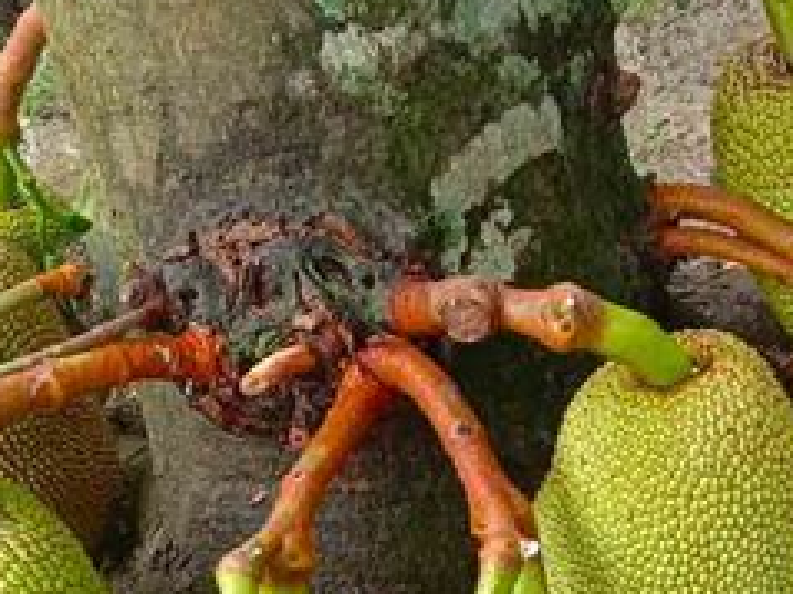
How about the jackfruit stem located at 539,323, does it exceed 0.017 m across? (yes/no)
Yes.
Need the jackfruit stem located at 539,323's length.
About 0.20 m.
